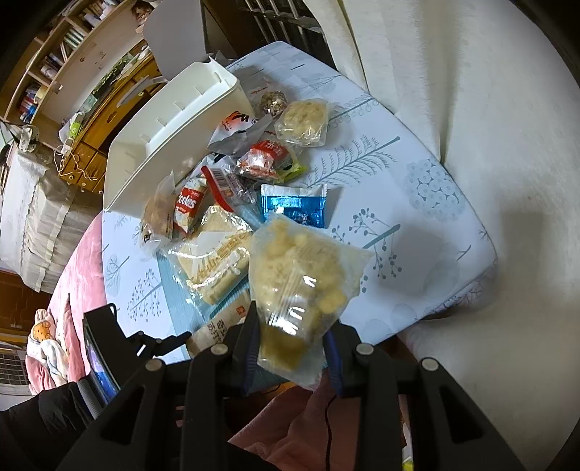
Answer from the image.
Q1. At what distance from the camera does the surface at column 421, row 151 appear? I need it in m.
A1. Maybe 0.239m.

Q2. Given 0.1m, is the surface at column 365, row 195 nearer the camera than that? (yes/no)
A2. No

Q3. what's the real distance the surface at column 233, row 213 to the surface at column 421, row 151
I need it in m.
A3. Approximately 0.257m.

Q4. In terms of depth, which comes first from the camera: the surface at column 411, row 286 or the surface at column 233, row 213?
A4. It looks like the surface at column 411, row 286 is nearer.

